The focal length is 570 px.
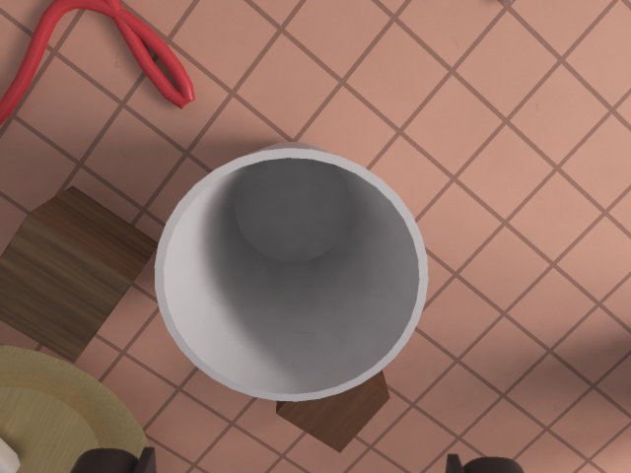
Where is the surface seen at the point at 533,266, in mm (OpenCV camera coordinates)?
(115, 16, 300)

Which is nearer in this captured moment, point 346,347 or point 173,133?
point 346,347

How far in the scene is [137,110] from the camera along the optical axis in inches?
10.56

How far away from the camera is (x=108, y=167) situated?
276 mm

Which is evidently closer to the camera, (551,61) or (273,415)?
(551,61)

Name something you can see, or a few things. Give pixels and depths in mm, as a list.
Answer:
- plate (59, 413): 313 mm
- cup (291, 274): 279 mm
- block (69, 271): 239 mm

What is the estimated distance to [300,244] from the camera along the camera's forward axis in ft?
0.944

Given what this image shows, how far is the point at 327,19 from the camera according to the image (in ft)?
0.848

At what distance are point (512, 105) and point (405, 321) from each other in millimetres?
135

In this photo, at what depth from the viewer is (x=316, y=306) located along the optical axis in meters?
0.250

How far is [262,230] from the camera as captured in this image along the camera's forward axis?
285mm

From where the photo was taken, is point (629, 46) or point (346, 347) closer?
point (346, 347)

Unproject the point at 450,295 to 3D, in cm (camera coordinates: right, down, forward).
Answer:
(7.2, 3.1, 30.4)

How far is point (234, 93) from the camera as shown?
26.7cm

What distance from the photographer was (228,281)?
24.5 centimetres

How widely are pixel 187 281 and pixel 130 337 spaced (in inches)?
4.50

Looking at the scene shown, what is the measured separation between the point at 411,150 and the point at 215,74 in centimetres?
10.0

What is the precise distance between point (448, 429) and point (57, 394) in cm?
21.9
